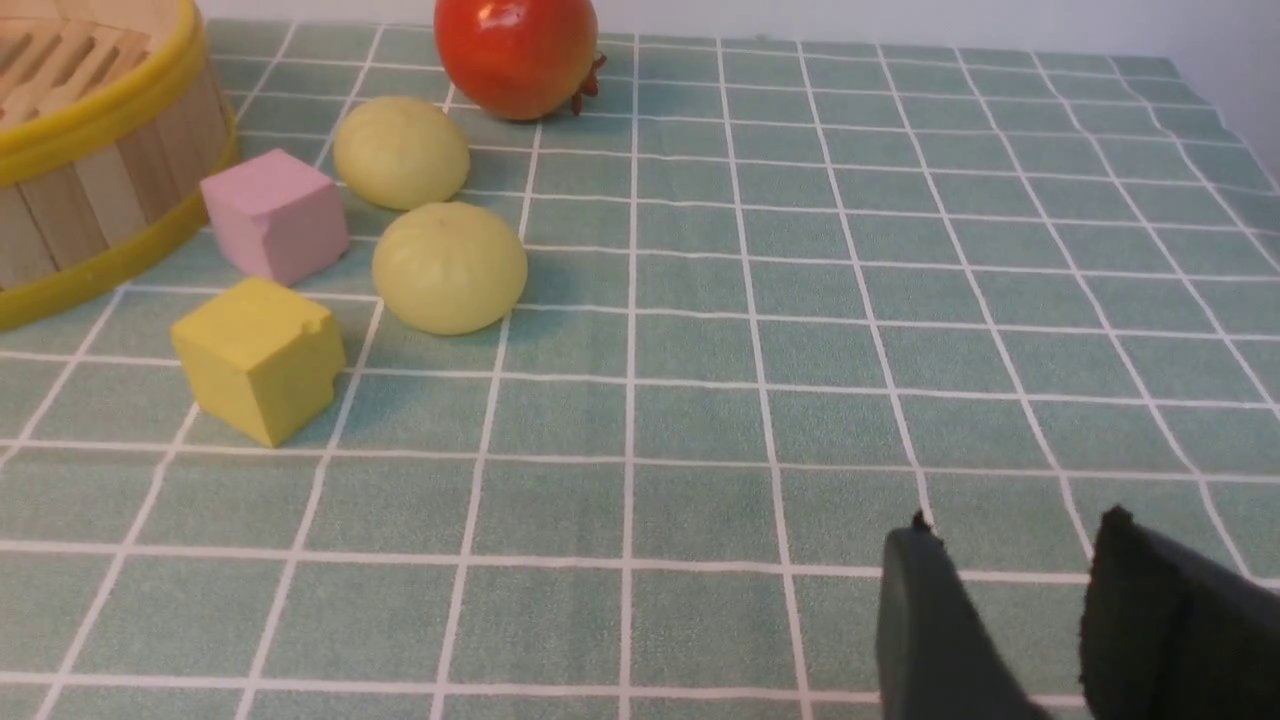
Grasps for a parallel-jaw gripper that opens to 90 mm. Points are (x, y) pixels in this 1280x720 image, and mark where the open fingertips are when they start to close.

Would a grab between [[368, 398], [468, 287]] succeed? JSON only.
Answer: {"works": false, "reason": "slips"}

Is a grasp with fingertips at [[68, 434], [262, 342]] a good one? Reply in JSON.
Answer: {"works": false, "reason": "finger_hits_object"}

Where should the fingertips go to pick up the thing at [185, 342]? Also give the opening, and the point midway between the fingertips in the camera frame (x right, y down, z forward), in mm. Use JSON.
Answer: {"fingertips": [[196, 449], [342, 328]], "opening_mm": 68, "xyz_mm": [-130, 3, 308]}

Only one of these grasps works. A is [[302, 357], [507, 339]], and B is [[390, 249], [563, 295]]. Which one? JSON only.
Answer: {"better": "B", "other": "slips"}

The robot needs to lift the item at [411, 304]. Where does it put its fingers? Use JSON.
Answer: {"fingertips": [[358, 295], [549, 295]]}

